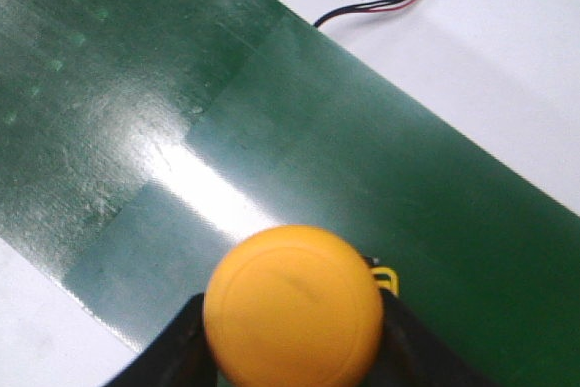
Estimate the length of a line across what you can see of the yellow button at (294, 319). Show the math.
Actual span ≈ 3.6 cm
Endpoints: (204, 319), (381, 319)
Span in pixels = 381 - 204 = 177 px
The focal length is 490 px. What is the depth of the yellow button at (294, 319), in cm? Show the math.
Depth = focal length · actual span / span in pixels = 490 · 3.6 / 177 = 10.0 cm
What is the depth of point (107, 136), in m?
0.204
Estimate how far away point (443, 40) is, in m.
0.280
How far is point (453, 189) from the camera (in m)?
0.195
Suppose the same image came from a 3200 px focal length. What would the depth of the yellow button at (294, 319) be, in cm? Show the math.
Depth = focal length · actual span / span in pixels = 3200 · 3.6 / 177 = 65.1 cm
